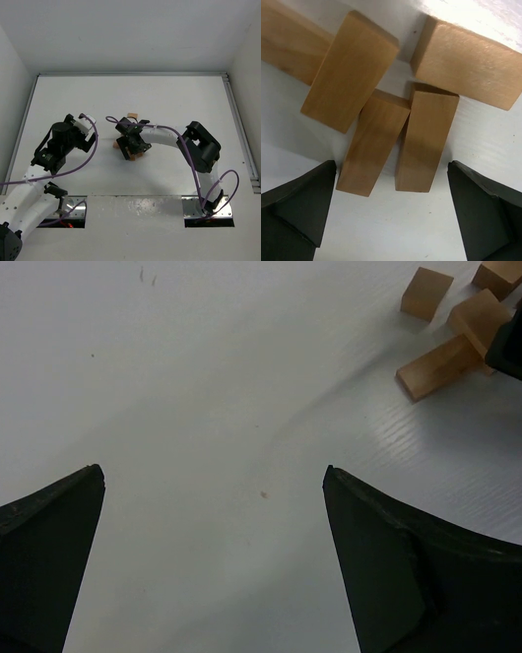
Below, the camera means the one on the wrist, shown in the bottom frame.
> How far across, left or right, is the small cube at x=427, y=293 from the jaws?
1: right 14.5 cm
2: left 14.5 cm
1
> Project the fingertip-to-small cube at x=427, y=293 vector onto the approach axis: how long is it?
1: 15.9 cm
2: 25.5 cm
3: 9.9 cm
1
